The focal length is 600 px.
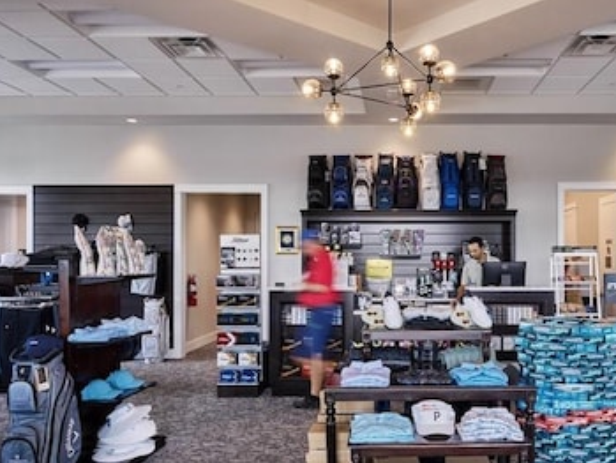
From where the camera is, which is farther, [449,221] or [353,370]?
[449,221]

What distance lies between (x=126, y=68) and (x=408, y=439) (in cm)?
574

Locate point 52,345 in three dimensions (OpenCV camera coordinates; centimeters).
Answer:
(-168, 76, 425)

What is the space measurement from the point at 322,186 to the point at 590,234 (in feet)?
17.9

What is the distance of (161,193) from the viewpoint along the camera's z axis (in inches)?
358

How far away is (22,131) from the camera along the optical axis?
31.0ft

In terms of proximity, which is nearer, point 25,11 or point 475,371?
point 475,371

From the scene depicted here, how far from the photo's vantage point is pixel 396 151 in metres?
8.44

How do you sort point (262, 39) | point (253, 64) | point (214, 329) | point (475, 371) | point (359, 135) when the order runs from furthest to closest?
point (214, 329) > point (359, 135) > point (253, 64) > point (262, 39) > point (475, 371)

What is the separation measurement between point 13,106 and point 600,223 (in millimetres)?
8975

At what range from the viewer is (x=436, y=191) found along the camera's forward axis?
7.86 meters

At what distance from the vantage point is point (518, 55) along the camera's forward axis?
20.2 feet

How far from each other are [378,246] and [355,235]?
354mm

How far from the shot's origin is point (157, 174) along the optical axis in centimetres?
913

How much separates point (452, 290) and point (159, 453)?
12.1 feet

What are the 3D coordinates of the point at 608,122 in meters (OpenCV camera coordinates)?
(4.22, -1.54, 8.06)

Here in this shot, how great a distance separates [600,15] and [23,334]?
587cm

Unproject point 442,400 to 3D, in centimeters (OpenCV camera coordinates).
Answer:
(77, 96, 335)

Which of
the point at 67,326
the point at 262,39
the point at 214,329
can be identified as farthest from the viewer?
the point at 214,329

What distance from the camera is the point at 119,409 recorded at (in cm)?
464

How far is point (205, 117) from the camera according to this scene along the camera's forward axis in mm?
8483

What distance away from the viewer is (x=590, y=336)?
328cm

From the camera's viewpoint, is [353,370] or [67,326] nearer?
[353,370]
